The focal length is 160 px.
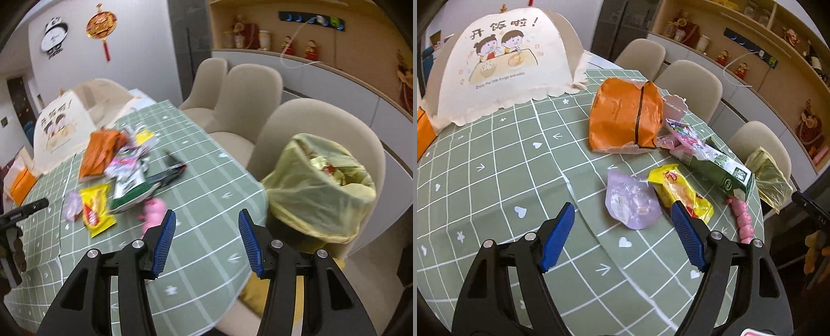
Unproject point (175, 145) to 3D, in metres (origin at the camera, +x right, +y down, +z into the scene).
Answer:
(-0.077, -0.070, 0.385)

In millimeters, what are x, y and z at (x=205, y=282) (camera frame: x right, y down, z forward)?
(-2, 143, 175)

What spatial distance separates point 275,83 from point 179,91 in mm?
1670

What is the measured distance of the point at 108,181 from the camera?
319mm

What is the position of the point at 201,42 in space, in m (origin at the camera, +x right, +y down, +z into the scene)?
(-0.047, -1.209, 1.098)

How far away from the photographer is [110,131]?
34.5cm

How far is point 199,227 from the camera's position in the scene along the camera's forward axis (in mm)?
233

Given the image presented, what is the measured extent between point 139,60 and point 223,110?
141.6 centimetres

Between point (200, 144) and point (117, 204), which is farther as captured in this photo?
point (200, 144)

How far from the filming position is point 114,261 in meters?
0.06

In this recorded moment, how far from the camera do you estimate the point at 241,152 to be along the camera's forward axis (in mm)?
875

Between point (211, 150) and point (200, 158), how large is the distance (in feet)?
0.11

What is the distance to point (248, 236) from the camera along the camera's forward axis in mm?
91

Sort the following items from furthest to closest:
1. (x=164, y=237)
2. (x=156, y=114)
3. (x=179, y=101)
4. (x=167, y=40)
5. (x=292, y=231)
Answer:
(x=179, y=101), (x=167, y=40), (x=156, y=114), (x=292, y=231), (x=164, y=237)

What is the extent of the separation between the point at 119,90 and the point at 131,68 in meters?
1.22

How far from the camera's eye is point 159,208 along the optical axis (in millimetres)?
233

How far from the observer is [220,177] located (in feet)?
0.99

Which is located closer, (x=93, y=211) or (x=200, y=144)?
(x=93, y=211)

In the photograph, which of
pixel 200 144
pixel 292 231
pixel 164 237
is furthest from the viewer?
pixel 200 144

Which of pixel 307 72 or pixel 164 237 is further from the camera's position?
pixel 307 72

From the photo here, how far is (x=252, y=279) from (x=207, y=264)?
0.811 feet

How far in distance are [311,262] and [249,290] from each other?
1.281ft

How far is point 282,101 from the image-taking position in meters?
0.78
